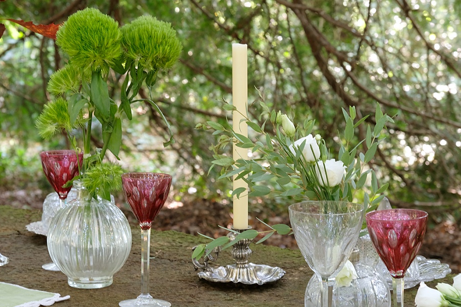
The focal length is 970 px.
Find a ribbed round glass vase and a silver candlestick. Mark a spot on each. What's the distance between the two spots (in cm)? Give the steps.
Ribbed round glass vase: pixel (88, 241), depth ≈ 125.1 cm
Silver candlestick: pixel (239, 267), depth ≈ 128.8 cm
Difference across the image ≈ 20.1 cm
Depth difference = 128.8 - 125.1 = 3.7 cm
Total distance = sqrt(difference across the image^2 + depth difference^2) = sqrt(20.1^2 + 3.7^2) = 20.4 cm
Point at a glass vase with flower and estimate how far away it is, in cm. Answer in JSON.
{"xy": [104, 119], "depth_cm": 125.3}
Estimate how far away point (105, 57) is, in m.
1.211
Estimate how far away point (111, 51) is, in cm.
121.0
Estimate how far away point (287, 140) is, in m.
1.123
